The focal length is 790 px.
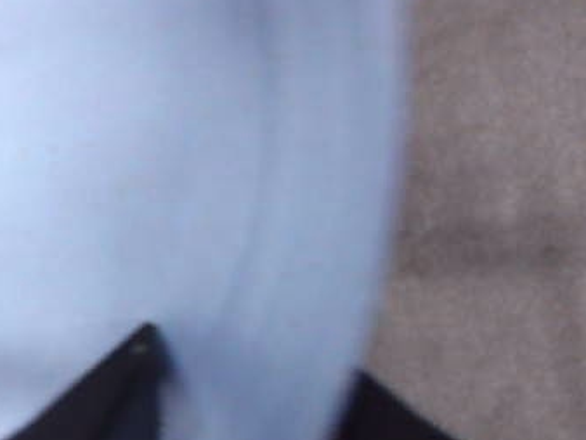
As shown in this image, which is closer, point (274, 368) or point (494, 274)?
point (274, 368)

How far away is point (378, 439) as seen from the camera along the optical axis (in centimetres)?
9.3

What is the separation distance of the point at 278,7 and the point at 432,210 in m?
0.171

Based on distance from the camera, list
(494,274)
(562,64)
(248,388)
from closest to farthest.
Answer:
1. (248,388)
2. (562,64)
3. (494,274)

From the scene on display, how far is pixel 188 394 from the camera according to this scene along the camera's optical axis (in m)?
0.114

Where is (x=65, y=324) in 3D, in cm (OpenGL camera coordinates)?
(-4.0, -1.9, -13.7)

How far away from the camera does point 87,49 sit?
0.399ft

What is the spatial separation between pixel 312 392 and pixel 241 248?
2.2 centimetres

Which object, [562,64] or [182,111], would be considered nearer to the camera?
[182,111]

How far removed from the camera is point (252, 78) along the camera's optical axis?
107 millimetres

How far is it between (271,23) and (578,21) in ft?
0.518

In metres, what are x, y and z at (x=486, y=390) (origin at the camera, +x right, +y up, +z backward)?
(0.072, -0.064, -0.305)

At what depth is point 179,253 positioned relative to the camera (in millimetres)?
114

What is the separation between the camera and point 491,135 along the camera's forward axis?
28.8 centimetres

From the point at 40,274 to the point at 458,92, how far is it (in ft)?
0.648

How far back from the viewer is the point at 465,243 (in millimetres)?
300

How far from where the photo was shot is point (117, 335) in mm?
136

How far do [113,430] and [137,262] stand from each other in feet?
0.128

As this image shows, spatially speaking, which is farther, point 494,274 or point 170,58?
point 494,274

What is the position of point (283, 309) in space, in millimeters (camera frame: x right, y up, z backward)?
(-1, -12, -105)

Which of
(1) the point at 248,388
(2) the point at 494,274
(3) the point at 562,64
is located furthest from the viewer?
(2) the point at 494,274

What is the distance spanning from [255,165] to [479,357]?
220mm

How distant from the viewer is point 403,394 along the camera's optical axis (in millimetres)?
326
